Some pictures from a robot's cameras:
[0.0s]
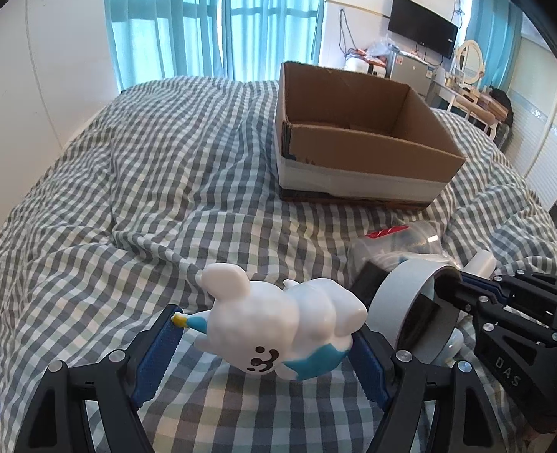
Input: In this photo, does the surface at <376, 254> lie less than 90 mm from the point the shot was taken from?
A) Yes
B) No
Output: B)
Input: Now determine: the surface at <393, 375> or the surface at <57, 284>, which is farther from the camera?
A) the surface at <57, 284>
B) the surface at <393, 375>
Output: A)
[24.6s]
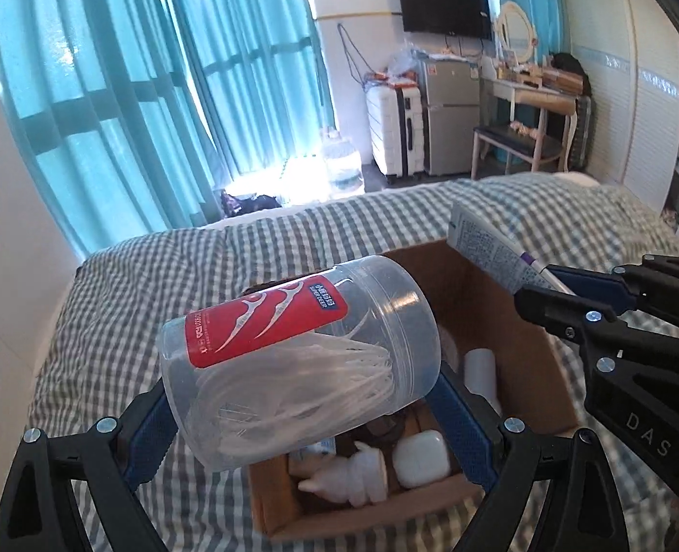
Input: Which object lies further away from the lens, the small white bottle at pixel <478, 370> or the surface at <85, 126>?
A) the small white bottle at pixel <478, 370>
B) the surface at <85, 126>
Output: B)
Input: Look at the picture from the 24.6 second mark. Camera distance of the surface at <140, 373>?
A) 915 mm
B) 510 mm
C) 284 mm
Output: C)
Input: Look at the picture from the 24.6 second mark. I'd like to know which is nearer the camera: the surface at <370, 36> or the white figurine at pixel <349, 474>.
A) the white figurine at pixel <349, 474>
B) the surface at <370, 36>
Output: A)
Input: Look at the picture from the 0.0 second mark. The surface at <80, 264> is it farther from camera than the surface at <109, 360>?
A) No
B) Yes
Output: B)
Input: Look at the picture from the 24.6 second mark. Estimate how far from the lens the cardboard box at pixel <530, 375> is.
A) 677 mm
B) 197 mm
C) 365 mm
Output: B)
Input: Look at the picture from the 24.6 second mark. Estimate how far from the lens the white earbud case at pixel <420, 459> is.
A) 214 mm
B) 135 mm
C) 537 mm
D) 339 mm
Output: A)
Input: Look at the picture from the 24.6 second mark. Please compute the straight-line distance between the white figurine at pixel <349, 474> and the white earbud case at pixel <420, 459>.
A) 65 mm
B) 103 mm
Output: A)
